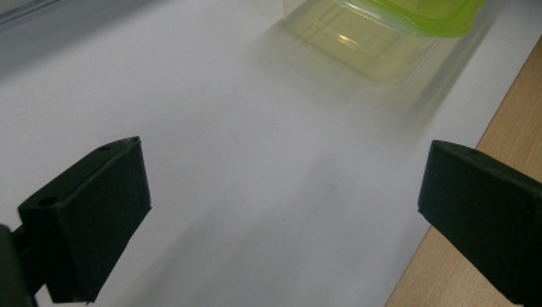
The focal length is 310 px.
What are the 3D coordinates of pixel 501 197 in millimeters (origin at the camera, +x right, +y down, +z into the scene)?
(48, 9, 64)

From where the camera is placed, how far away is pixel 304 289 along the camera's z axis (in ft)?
0.401

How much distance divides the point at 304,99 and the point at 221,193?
7.4cm

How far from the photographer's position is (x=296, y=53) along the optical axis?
0.196 m

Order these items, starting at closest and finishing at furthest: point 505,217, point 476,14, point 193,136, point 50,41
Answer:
point 505,217, point 193,136, point 50,41, point 476,14

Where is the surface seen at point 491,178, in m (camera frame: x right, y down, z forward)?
(0.047, 0.005, 0.066)

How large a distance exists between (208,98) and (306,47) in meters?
0.075

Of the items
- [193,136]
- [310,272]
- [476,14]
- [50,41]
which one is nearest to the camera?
[310,272]

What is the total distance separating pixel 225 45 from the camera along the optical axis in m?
0.192

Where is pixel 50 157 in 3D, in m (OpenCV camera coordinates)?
(-0.103, 0.002, 0.139)

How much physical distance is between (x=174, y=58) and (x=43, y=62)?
0.072 metres

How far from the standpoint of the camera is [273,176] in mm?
148

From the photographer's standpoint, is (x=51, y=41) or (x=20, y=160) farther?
(x=51, y=41)

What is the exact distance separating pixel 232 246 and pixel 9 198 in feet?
0.322

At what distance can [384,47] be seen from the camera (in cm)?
20.9

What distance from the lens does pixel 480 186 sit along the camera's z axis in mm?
68

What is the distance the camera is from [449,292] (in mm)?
130

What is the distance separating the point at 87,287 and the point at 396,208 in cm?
12.9

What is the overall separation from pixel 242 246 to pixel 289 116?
75 mm

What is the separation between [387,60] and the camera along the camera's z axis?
20.3 centimetres

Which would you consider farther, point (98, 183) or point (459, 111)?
point (459, 111)

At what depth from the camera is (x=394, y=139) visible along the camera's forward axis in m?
0.169

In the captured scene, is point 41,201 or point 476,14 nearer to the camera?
point 41,201
